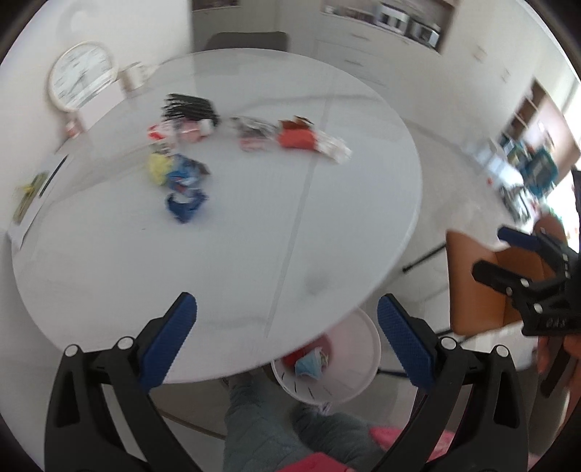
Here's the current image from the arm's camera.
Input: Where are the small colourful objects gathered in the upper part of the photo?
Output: They are on top of the large white table.
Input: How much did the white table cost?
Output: I can't tell from the photo.
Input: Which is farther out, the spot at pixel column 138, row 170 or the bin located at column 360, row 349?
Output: The bin located at column 360, row 349.
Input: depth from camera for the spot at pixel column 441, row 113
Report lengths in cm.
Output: About 170.3 centimeters.
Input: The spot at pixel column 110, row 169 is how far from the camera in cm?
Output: About 34.5 centimeters.
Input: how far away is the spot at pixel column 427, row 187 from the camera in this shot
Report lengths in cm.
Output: About 151.6 centimeters.
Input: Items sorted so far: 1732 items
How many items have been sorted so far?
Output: 1732 items
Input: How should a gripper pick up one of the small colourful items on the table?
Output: Gently, with a light grip.
